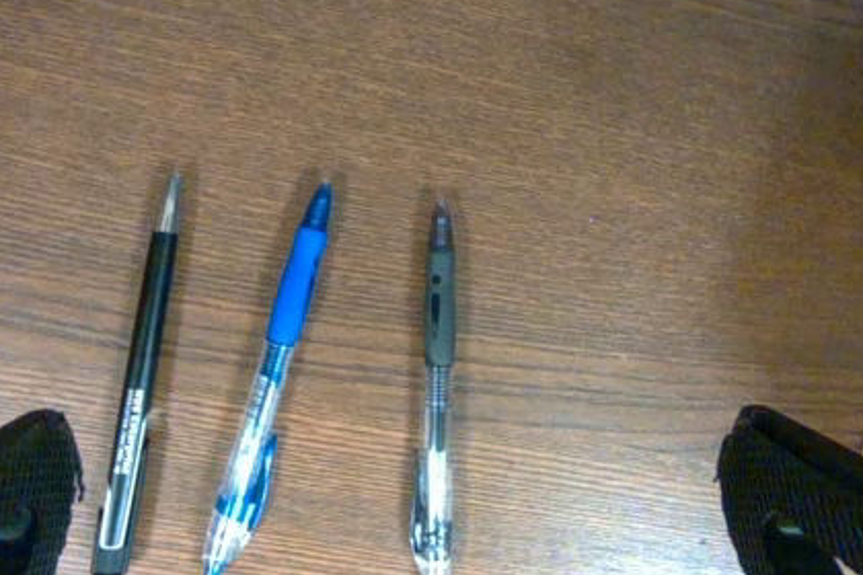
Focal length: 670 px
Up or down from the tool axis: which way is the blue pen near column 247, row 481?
Down
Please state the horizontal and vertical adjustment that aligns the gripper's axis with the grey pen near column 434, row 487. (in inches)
Right 0.3 inches / down 4.7 inches
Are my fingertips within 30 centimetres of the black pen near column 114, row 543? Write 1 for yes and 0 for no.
1
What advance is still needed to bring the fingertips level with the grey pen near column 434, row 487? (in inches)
Roughly 3.8 inches
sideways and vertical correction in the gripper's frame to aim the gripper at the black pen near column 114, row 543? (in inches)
Left 3.9 inches / down 4.9 inches
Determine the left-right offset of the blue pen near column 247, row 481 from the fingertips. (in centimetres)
Left 5.5 centimetres
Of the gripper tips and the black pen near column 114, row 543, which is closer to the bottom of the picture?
The black pen near column 114, row 543
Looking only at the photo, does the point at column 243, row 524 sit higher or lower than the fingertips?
Lower
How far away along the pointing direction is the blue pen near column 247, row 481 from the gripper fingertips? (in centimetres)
Roughly 9.2 centimetres
